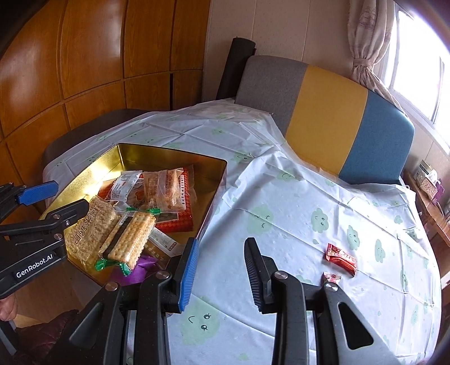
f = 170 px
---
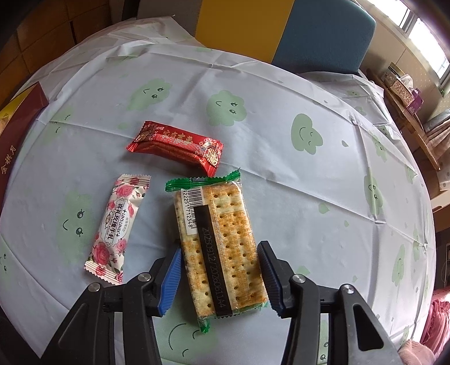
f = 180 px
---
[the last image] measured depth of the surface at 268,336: 3.6 in.
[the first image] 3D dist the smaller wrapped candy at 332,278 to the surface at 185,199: 10.6 in.
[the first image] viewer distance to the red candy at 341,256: 9.1 in.
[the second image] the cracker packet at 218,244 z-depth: 4.1 in.
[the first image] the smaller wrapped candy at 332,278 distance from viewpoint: 8.2 in.
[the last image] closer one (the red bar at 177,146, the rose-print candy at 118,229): The rose-print candy.
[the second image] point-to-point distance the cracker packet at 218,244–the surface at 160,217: 1.9 in.
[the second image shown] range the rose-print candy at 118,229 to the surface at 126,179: 1.8 in.
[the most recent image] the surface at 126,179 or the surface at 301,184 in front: The surface at 126,179.
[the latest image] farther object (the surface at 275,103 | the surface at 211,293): The surface at 275,103.
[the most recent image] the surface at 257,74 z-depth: 9.0 in.
